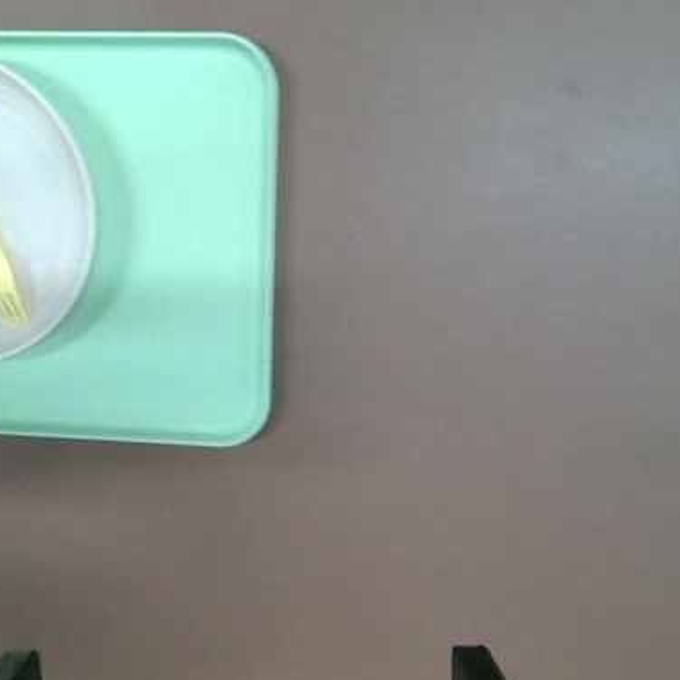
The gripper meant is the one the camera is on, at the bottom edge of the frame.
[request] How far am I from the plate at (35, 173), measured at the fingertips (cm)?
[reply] Approx. 39.6 cm
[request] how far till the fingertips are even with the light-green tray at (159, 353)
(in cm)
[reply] Approx. 32.8 cm
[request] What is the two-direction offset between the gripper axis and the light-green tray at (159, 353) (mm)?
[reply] Left: 79 mm, up: 59 mm
